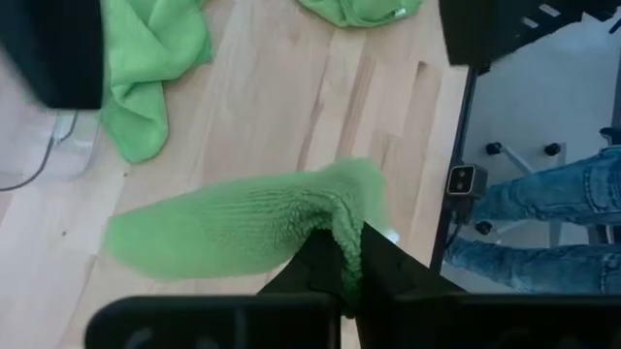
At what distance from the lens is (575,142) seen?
68.47 inches

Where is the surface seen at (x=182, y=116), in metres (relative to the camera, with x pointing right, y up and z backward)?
(-0.157, 0.073, -0.377)

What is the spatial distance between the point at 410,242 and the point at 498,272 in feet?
2.389

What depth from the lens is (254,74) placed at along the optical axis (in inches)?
16.04

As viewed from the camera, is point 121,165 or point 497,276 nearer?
point 121,165

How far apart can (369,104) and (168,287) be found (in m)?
0.351

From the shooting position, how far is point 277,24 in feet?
1.385

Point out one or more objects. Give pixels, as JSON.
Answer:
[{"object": "lime green microfiber towel", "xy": [243, 228]}]

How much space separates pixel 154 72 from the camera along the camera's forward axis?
33.4 cm

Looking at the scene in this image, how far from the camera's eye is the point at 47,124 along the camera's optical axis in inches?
13.16

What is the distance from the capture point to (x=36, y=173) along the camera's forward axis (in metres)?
0.328

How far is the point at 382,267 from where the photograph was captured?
69mm

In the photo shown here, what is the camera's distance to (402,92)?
0.471 metres

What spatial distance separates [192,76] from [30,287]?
28.3 cm

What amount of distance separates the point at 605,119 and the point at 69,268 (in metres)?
2.519

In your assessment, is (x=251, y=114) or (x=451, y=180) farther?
(x=451, y=180)

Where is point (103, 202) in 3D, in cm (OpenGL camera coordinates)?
(-23.1, -2.7, -34.3)

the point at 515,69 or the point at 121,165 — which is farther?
the point at 515,69
